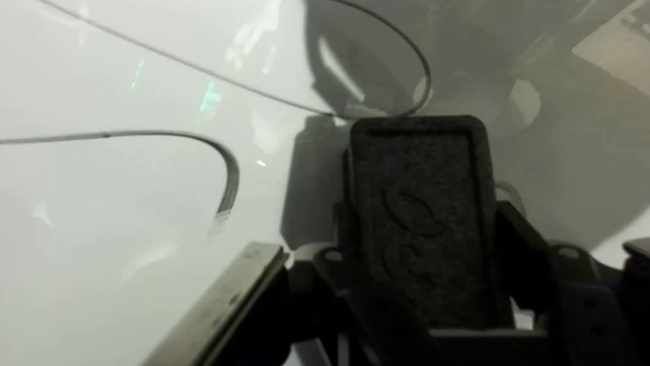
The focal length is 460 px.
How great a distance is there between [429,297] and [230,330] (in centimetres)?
6.9

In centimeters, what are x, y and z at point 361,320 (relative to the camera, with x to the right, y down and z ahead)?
(0.7, 2.7, 9.0)

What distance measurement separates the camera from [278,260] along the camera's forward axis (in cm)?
11.9

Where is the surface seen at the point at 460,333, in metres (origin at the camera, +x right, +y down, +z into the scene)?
(0.029, 0.032, 0.097)

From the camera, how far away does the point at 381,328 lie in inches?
3.47

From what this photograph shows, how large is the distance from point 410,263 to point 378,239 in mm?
13

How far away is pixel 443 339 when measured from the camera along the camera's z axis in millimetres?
95

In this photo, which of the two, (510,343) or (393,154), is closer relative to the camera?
(510,343)

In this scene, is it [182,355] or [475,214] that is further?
[475,214]

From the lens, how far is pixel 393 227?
0.150 m

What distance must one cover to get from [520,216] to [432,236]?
30 millimetres

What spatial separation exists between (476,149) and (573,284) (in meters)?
0.068

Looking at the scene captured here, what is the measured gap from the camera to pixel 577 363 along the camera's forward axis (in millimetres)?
76

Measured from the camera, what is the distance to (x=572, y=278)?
0.362 ft

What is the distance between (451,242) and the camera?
148mm

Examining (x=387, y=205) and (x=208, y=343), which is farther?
(x=387, y=205)

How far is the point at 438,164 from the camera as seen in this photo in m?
0.160

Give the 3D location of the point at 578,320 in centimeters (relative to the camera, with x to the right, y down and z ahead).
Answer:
(5.1, 2.7, 9.0)

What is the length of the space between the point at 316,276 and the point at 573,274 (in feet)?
0.212

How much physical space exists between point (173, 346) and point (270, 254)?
0.035 m

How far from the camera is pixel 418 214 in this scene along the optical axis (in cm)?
15.3
